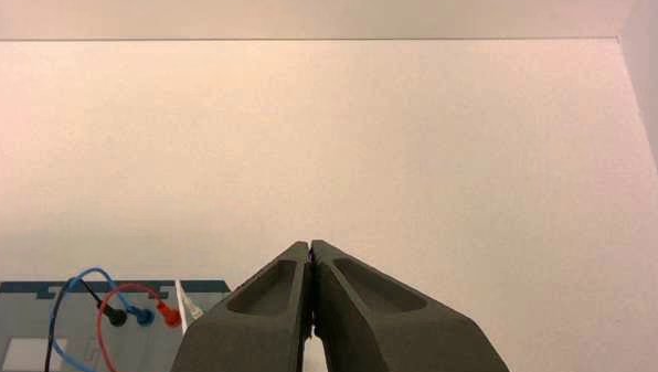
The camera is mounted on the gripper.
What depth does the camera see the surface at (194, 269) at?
I'd estimate 47.1 centimetres.
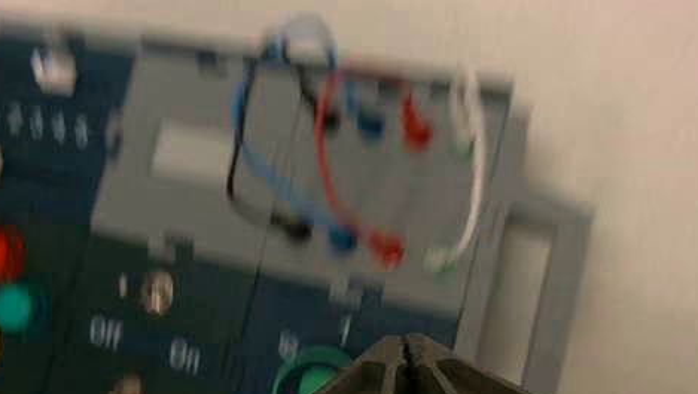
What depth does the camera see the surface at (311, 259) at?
I'd estimate 29.9 centimetres.
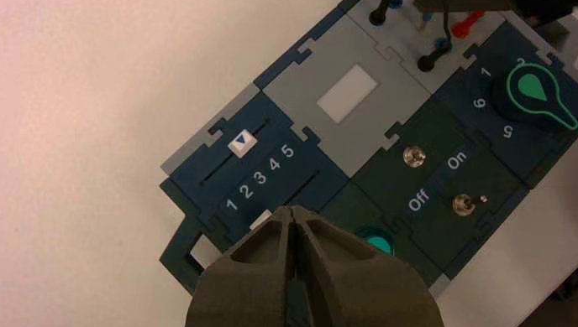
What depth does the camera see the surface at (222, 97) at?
I'd estimate 37.5 centimetres.
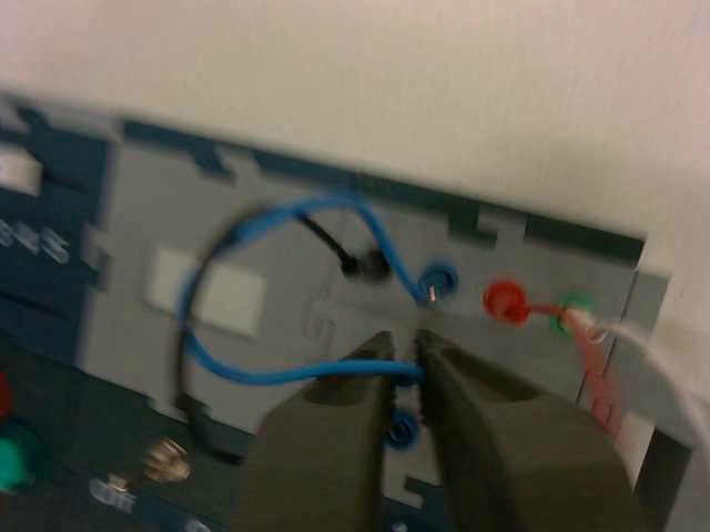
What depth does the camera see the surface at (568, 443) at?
I'd estimate 7.1 centimetres.
